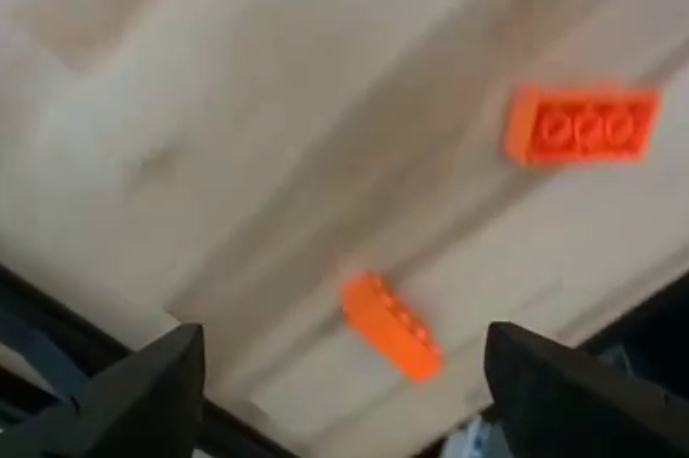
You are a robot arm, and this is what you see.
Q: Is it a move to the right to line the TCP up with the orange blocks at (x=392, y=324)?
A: yes
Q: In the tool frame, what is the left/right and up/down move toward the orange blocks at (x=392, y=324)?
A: right by 1.7 inches, down by 3.2 inches
